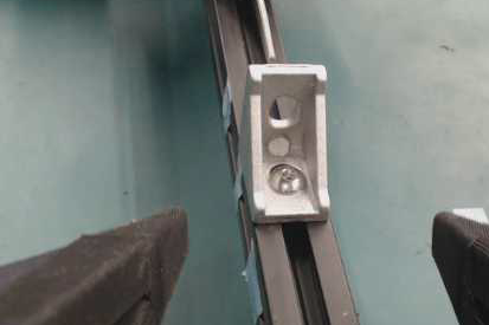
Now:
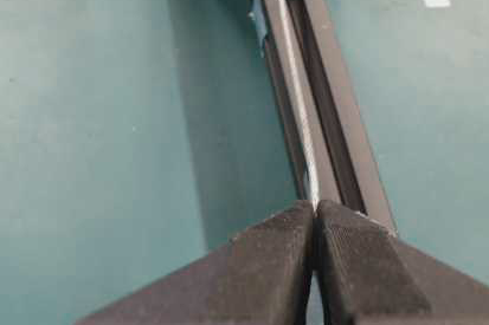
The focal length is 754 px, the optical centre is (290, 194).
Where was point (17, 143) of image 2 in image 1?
out of view
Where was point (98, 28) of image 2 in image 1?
hidden
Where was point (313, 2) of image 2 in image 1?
[328, 273]
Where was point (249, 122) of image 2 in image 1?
out of view
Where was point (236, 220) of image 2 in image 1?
out of view
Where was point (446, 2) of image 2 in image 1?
out of view
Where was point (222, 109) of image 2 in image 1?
out of view
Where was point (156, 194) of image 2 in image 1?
out of view
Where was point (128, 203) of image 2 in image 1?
out of view
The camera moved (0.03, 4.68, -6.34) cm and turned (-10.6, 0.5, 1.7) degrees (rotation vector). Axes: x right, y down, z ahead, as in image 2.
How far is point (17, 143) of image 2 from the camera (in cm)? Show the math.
In image 1: out of view, so can't triangulate
Estimated depth ≈ 24.2 cm
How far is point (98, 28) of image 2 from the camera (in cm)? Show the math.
In image 1: hidden, so can't triangulate
Estimated depth ≈ 27.3 cm
